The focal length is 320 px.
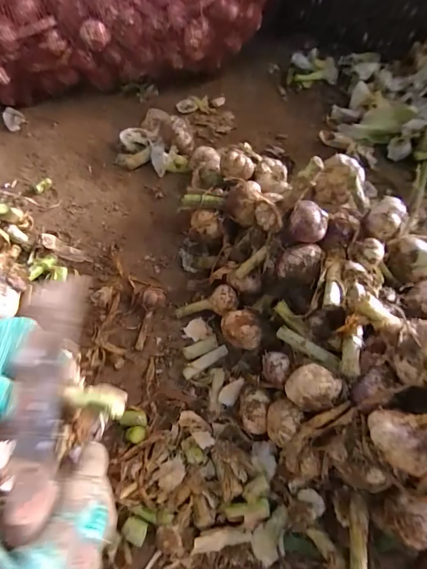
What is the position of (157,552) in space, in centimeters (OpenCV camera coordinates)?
(-5.7, 27.0, 31.8)

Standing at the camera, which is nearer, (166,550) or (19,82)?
(166,550)

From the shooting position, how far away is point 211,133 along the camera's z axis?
615 mm

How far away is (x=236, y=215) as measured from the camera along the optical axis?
438 millimetres

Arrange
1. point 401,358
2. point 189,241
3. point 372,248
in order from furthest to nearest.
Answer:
point 189,241, point 372,248, point 401,358

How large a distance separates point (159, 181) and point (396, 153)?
17.55 inches

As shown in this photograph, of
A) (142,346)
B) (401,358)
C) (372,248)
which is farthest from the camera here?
(142,346)

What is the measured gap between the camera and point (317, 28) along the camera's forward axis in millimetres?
790

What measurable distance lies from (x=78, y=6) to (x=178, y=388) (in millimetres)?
617

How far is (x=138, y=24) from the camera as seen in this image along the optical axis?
1.789 feet

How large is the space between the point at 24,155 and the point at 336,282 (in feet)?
1.903

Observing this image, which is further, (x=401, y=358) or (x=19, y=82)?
(x=19, y=82)

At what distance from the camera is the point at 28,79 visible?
587mm

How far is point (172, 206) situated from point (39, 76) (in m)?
0.363

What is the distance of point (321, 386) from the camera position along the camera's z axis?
29.7cm

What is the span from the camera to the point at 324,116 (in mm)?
654

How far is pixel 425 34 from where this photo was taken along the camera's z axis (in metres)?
0.679

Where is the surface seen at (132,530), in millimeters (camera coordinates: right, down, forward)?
(-81, 245, 314)

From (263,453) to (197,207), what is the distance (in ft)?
1.073

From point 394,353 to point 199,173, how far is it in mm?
376

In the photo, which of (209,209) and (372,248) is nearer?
(372,248)

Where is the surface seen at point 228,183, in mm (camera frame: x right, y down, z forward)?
(21, -145, 453)

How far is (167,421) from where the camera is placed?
37.8cm
